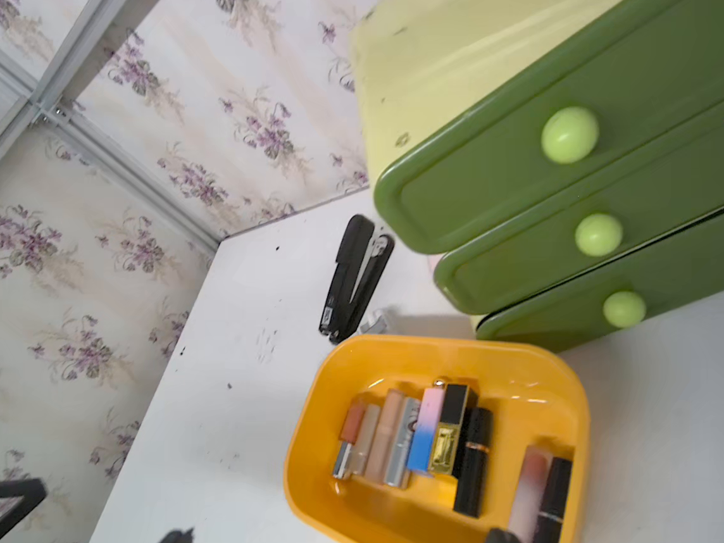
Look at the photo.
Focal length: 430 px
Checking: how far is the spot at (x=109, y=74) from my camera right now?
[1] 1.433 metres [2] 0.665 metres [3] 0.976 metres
[2] 0.665 metres
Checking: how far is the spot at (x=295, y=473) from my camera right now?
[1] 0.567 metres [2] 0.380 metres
[2] 0.380 metres
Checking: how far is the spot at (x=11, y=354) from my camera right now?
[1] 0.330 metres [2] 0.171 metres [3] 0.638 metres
[3] 0.638 metres
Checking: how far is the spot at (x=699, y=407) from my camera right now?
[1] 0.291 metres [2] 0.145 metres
[1] 0.291 metres
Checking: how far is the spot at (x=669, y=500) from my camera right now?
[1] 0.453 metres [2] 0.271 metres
[2] 0.271 metres
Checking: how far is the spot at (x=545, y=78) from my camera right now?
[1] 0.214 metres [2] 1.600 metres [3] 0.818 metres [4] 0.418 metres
[1] 0.214 metres
